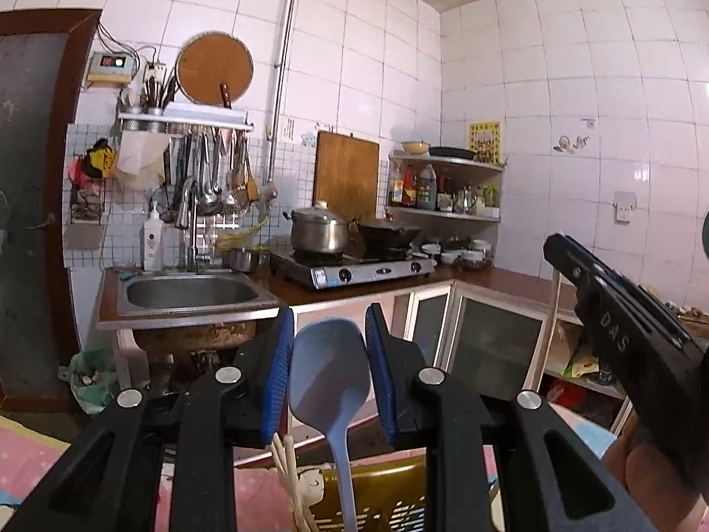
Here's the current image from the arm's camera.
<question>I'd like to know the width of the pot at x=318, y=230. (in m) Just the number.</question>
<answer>0.24</answer>
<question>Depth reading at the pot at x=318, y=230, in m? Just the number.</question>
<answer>1.30</answer>
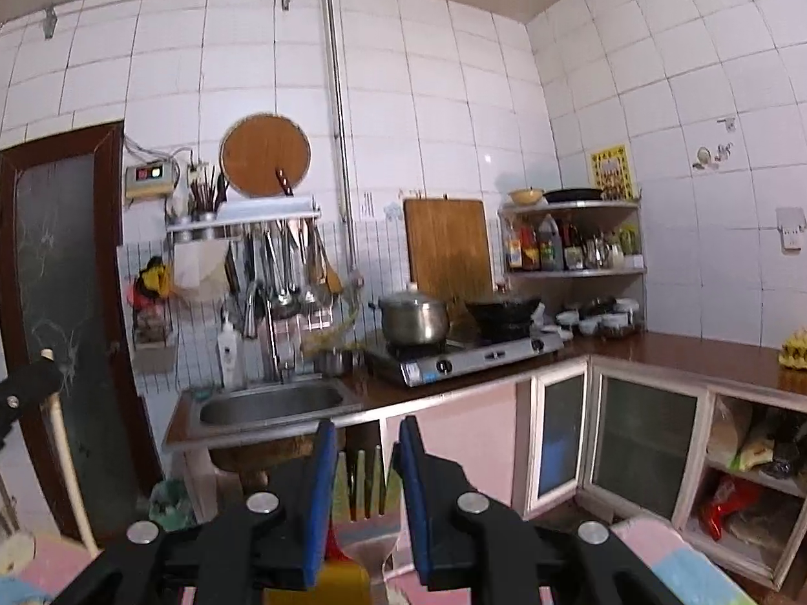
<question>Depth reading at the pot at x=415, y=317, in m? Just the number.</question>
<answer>1.35</answer>
